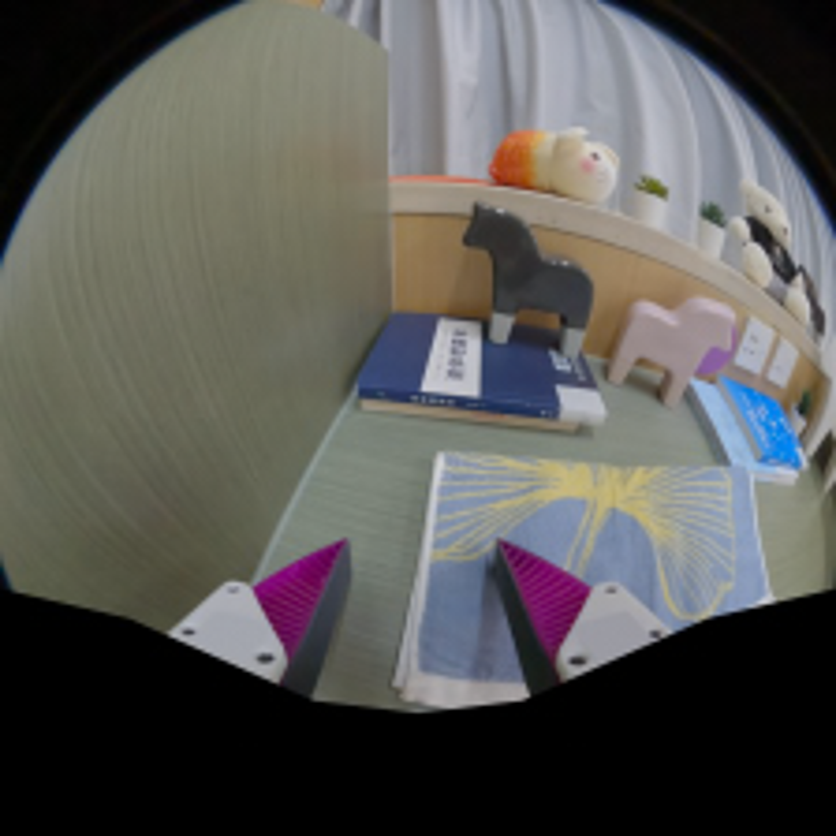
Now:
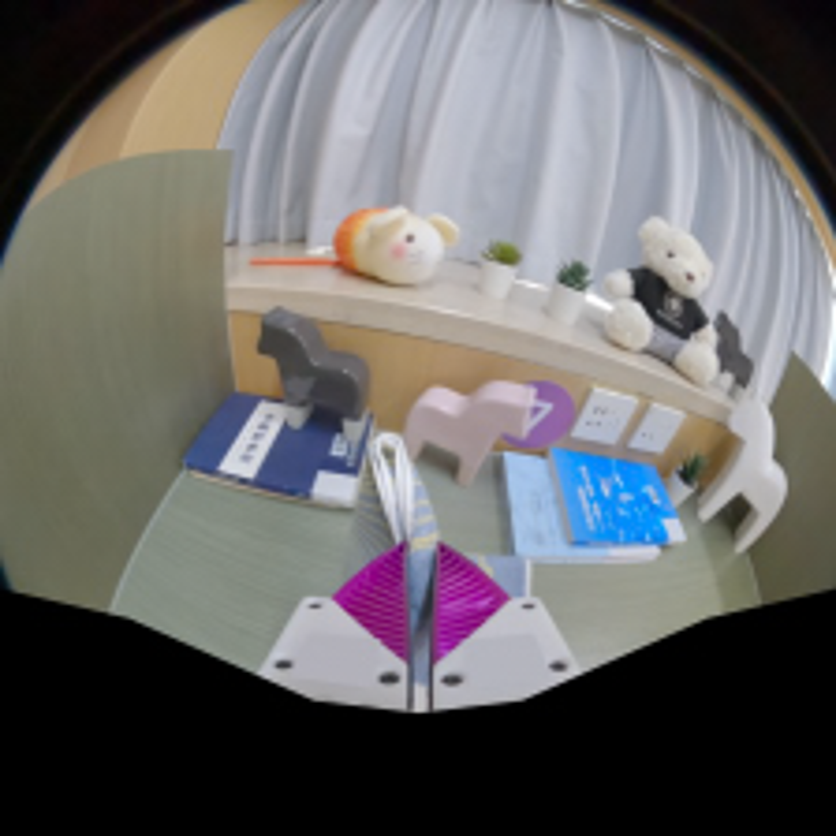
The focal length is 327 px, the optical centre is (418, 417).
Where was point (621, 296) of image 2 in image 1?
[745, 239]
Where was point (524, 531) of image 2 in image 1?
[729, 449]
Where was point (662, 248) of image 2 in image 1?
[761, 203]
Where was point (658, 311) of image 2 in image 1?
[770, 256]
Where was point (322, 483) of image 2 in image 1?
[567, 398]
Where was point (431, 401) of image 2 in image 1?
[649, 312]
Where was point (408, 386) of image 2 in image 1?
[611, 301]
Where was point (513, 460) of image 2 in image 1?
[697, 385]
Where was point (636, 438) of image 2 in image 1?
[771, 370]
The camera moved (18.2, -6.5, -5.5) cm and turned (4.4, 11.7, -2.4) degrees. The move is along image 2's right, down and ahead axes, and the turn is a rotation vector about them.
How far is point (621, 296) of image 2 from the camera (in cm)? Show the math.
Match in image 1: (745, 239)
Lens distortion: too large to triangulate
Estimated depth ≈ 40.9 cm
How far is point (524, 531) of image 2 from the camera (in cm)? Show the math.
Match in image 1: (729, 449)
Lens distortion: too large to triangulate
Estimated depth ≈ 36.3 cm
